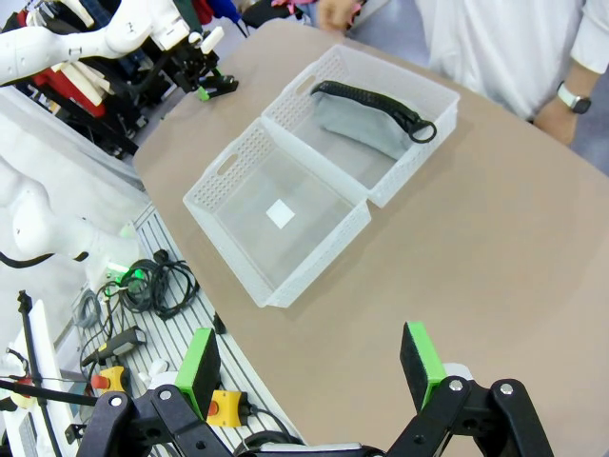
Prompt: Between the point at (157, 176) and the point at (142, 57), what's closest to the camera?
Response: The point at (157, 176)

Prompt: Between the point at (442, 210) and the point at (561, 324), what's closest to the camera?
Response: The point at (561, 324)

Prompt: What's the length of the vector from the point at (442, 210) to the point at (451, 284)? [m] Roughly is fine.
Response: 0.11 m

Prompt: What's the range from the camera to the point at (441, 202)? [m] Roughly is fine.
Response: 0.49 m

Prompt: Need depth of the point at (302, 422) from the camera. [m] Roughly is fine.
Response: 0.45 m

